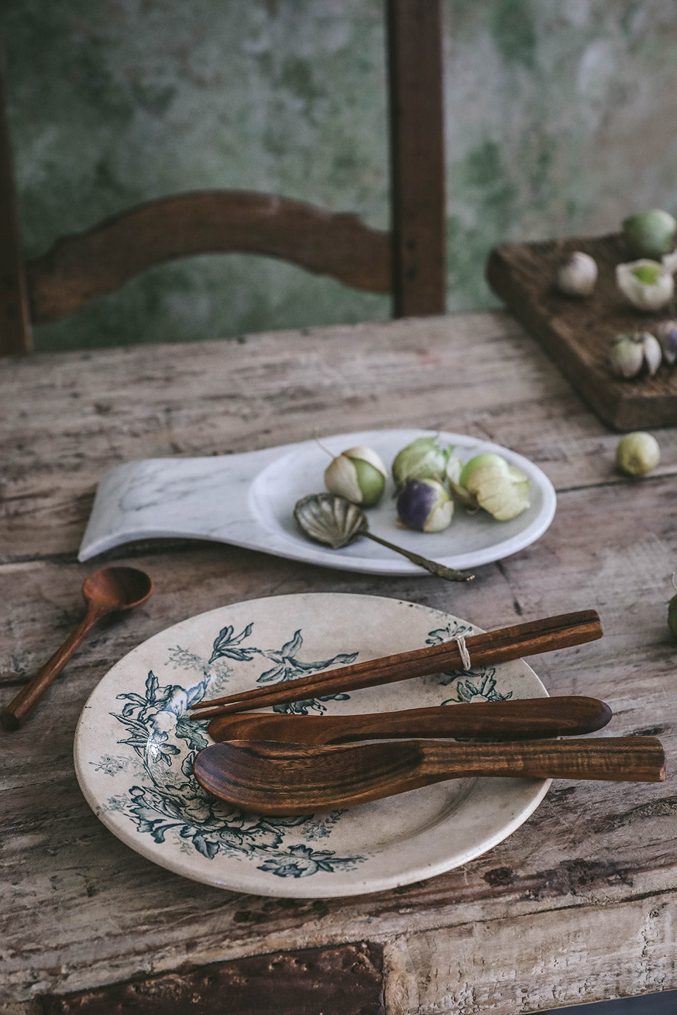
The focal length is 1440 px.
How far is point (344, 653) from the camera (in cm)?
74.4
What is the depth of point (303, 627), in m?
0.760
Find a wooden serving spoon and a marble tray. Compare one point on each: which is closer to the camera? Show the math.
Wooden serving spoon: pixel (408, 769), depth ~ 63.2 cm
Marble tray: pixel (273, 494), depth ~ 90.3 cm
Compare the depths: 63.2 < 90.3
Closer: wooden serving spoon
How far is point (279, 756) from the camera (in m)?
0.654
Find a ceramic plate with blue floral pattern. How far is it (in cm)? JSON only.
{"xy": [315, 844], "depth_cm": 62.9}
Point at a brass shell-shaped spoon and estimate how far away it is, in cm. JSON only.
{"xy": [352, 526], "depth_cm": 84.4}
